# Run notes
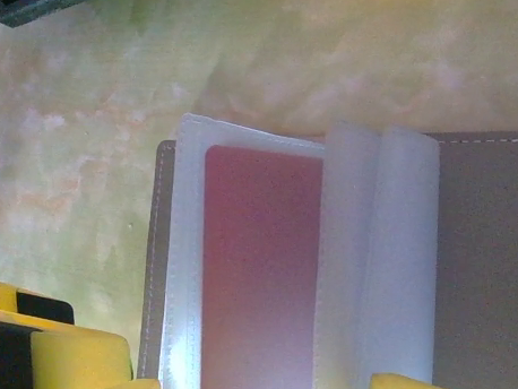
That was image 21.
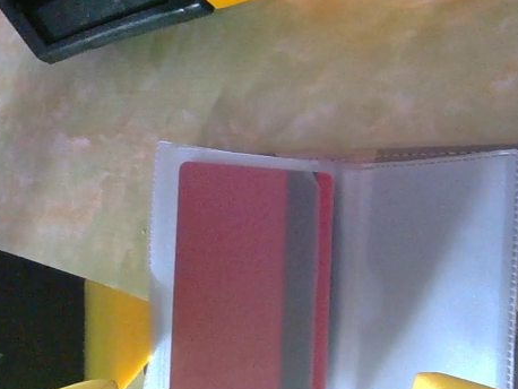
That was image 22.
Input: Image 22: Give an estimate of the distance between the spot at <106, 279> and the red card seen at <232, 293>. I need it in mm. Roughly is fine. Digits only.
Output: 124
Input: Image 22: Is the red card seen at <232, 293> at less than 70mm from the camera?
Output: no
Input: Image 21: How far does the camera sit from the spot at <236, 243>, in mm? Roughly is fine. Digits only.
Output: 96
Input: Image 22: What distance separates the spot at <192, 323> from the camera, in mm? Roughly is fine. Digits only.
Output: 133
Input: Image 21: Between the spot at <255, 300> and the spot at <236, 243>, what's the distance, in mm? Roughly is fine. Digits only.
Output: 13
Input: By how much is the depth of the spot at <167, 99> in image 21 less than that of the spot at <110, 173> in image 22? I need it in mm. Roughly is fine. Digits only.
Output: 57
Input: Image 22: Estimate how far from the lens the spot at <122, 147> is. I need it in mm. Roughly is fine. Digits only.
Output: 242
